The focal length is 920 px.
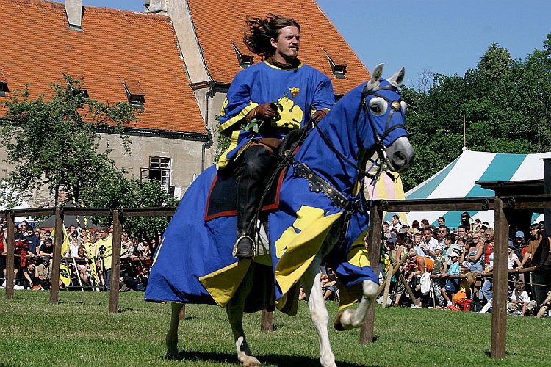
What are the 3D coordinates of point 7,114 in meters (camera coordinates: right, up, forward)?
(-11.28, 2.92, 38.91)

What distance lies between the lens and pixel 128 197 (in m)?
32.0

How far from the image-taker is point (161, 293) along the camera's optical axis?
842 centimetres

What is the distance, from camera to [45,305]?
14883mm

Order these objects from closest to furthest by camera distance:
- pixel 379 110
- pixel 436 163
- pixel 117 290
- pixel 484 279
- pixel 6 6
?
1. pixel 379 110
2. pixel 117 290
3. pixel 484 279
4. pixel 6 6
5. pixel 436 163

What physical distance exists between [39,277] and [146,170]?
1101 inches

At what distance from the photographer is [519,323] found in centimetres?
1359

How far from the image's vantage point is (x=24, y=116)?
128ft

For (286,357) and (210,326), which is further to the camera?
(210,326)

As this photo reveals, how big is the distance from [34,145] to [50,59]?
452 inches

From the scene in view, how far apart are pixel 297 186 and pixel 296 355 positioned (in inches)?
94.4

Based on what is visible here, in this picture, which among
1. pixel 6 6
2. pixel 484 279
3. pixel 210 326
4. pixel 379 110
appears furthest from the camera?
pixel 6 6

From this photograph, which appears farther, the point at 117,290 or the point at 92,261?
the point at 92,261

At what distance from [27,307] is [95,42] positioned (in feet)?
129

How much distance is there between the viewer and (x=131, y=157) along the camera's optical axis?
166 feet

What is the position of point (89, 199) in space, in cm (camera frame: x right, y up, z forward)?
(-756, -64, 3750)

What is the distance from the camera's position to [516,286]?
16.3 m

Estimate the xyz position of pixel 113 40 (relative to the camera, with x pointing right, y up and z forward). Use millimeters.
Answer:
(-9242, 8194, 52688)

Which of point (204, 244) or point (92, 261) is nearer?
point (204, 244)

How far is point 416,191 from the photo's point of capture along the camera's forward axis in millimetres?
31266

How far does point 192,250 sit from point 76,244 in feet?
54.9

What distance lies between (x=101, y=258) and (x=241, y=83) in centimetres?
1560

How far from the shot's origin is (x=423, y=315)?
14.6 metres
